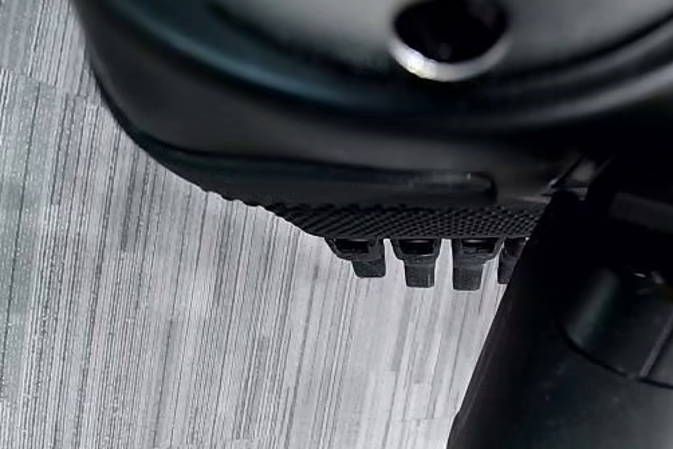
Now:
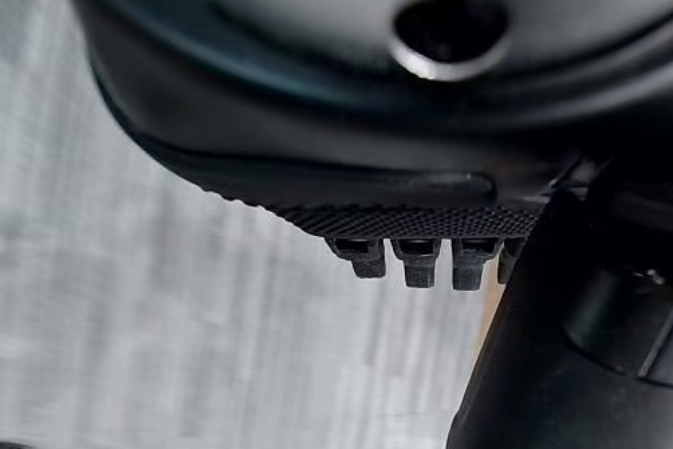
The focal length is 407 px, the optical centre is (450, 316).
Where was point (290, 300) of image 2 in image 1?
[327, 315]
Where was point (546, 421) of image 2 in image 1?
on the gripper
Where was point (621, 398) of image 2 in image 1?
on the gripper
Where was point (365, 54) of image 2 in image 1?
on the gripper
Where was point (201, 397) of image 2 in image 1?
[250, 402]
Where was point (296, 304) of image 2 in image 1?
[333, 318]
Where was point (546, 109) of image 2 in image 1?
on the gripper
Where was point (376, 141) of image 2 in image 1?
on the gripper
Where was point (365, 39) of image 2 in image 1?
on the gripper
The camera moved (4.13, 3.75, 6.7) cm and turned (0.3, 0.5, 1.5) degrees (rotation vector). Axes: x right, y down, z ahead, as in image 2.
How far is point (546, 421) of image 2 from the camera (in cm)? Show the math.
Same point in image 1: it moves with the camera, so can't triangulate
Depth ~ 7.3 cm
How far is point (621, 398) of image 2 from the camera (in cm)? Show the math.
Same point in image 1: it moves with the camera, so can't triangulate
Depth ~ 6.7 cm
